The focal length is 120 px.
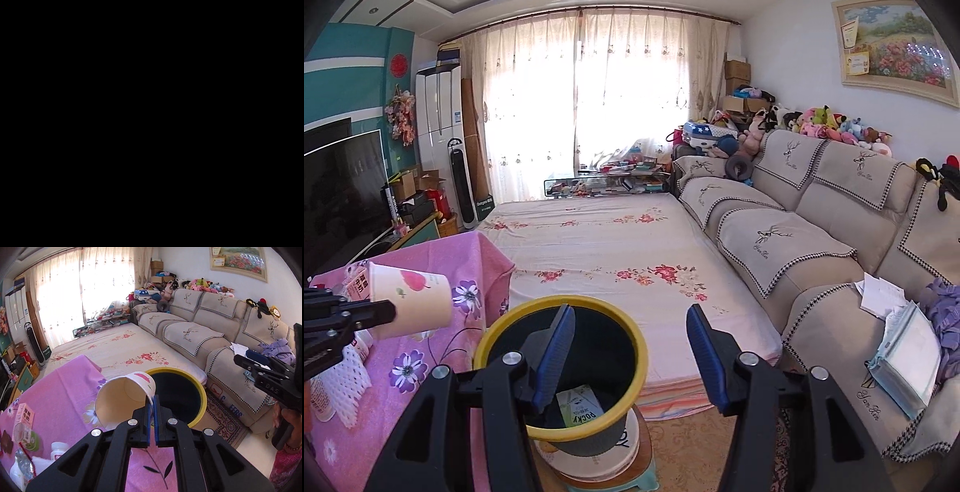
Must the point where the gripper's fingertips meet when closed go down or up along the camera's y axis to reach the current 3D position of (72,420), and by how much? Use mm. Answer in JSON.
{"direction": "down", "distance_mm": 79}

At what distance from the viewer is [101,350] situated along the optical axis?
1.50 metres

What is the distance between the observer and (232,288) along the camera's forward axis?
102.8 cm

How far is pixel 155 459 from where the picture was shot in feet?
0.52

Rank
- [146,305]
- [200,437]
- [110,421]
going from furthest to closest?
[146,305] > [110,421] > [200,437]

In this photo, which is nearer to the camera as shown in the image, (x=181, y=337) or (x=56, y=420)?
(x=56, y=420)

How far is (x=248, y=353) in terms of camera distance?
0.18m

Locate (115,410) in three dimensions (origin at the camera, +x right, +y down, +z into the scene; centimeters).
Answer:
(-4.2, 5.0, 13.6)

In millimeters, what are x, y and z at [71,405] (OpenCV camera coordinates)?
(-199, 87, 238)

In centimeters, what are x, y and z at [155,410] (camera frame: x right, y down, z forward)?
(0.5, 3.3, 9.3)

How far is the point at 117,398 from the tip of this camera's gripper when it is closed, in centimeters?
4.2

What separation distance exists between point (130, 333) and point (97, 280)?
1.55 metres

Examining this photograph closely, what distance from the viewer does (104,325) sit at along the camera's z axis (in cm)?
215.9

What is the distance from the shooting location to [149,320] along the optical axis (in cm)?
170.0

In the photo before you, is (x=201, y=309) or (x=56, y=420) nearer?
(x=56, y=420)

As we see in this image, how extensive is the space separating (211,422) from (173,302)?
2048mm

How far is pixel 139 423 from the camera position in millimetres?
79

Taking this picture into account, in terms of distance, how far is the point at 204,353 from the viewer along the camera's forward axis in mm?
998

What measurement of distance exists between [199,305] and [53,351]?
2.70m

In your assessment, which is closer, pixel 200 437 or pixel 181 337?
pixel 200 437

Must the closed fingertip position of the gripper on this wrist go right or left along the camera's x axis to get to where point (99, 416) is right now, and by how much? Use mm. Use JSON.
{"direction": "left", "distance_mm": 59}

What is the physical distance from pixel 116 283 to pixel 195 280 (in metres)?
1.67

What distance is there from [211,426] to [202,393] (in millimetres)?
791

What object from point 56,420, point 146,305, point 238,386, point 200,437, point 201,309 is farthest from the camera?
point 146,305

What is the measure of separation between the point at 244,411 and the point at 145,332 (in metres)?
1.81

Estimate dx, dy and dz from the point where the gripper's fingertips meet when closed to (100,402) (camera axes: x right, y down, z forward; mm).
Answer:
(-57, 2, -7)

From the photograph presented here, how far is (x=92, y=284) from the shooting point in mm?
1743
